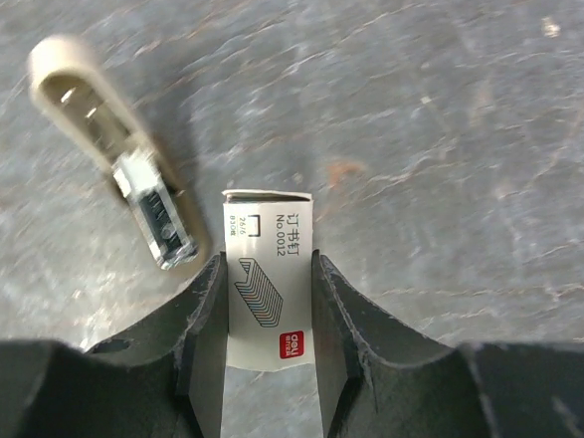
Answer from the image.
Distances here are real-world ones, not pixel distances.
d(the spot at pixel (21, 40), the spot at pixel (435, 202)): 21.5cm
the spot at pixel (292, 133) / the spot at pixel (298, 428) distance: 14.6cm
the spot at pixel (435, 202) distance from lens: 21.3cm
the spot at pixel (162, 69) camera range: 20.4cm
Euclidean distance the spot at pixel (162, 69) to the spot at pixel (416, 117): 12.5cm
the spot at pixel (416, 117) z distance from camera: 21.1cm
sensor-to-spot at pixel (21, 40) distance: 19.9cm
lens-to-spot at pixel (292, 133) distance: 20.8cm
